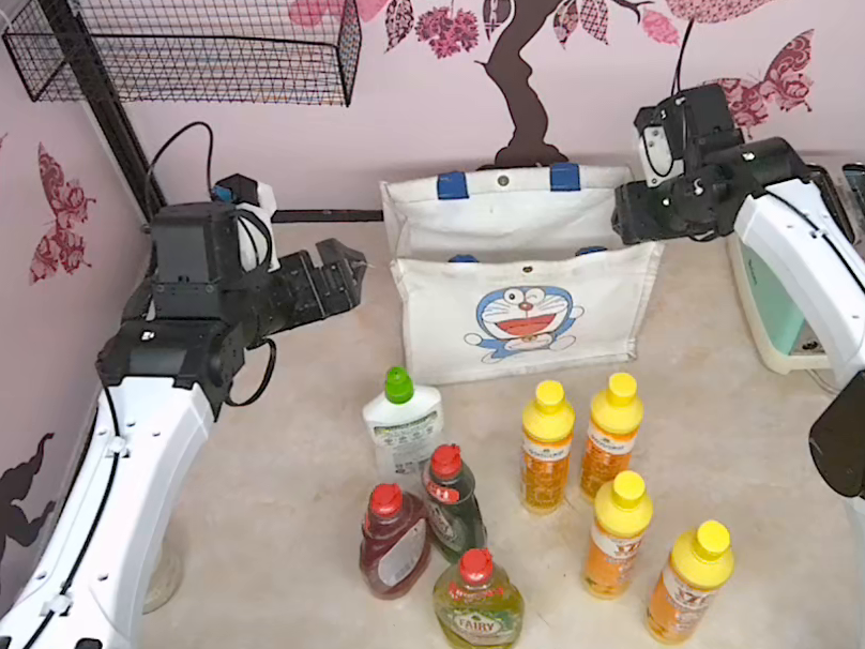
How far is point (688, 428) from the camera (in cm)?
100.2
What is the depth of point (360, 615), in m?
0.854
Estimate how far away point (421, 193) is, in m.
0.959
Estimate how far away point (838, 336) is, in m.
0.593
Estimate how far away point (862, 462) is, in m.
0.575
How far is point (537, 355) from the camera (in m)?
1.042
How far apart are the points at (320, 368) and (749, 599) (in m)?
0.605
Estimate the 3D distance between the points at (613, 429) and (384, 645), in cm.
34.5
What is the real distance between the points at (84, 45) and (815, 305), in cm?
93.4
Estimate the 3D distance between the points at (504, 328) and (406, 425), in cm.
18.1
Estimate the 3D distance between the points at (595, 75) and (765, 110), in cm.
27.2
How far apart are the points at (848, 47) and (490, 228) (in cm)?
57.5
